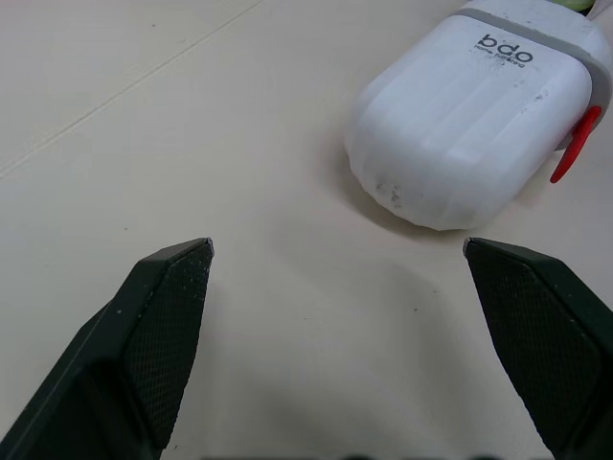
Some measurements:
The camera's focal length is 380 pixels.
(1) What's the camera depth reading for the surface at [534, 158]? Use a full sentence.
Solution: In this image, the depth of the surface at [534, 158] is roughly 11.4 cm.
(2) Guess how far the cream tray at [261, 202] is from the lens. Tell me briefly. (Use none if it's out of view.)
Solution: none
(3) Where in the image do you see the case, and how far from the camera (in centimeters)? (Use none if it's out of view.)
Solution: [478, 106], 11.2 cm
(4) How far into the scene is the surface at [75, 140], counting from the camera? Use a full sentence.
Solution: The photo places the surface at [75, 140] at a depth of 14.7 cm.
